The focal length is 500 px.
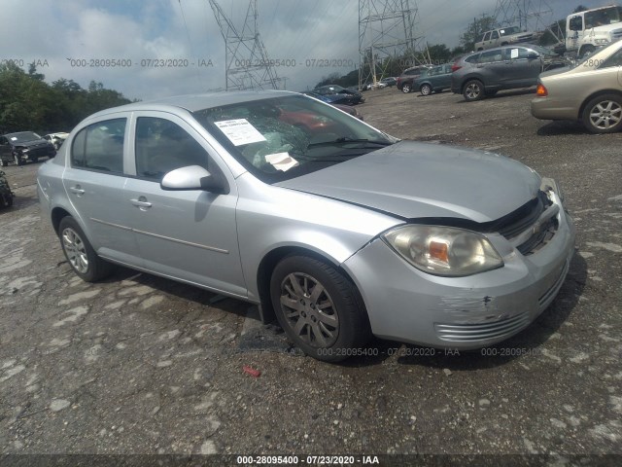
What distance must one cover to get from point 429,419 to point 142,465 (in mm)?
1375

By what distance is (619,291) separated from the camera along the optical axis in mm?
3191

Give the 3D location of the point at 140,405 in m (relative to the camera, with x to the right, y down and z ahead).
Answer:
(-0.96, 0.97, 2.82)

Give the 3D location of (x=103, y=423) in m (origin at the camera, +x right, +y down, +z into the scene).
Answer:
(-1.12, 1.03, 2.71)

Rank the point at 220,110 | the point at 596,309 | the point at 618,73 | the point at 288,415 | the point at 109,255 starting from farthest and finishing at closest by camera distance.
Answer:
the point at 618,73 → the point at 109,255 → the point at 220,110 → the point at 596,309 → the point at 288,415

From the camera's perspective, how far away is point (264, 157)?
10.6 feet

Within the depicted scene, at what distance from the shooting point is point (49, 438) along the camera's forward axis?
267 cm

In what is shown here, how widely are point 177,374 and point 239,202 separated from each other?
112 centimetres

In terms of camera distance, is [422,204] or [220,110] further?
[220,110]

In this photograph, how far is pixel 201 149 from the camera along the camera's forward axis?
3303mm

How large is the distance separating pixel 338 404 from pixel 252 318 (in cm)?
123

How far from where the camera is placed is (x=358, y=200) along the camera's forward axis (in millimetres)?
2656

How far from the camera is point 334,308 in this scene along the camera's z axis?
2701mm

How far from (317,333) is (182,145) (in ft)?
5.27

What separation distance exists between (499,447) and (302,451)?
2.84ft

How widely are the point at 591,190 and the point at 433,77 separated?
72.4 feet

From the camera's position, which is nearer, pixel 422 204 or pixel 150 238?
pixel 422 204

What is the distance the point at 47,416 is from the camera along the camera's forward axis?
286 cm

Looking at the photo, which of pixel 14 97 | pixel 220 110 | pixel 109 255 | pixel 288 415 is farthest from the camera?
pixel 14 97

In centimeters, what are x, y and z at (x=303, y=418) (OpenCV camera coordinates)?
(-4, 93, 250)

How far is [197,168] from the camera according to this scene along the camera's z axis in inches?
123

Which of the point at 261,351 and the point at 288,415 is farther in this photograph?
the point at 261,351

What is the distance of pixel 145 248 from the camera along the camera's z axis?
12.5 feet
